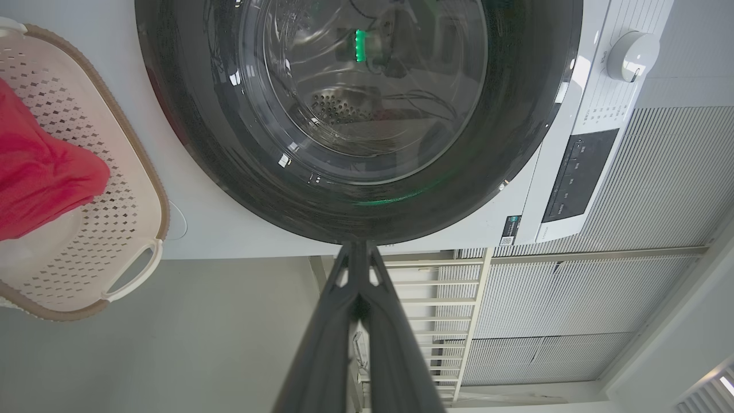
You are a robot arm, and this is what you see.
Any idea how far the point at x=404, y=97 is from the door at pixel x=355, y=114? 7.3 cm
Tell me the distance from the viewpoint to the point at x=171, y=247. 53.3 cm
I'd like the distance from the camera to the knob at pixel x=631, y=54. 32.9 cm
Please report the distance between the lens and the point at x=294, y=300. 139.2 cm
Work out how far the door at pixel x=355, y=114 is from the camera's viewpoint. 40.2 cm
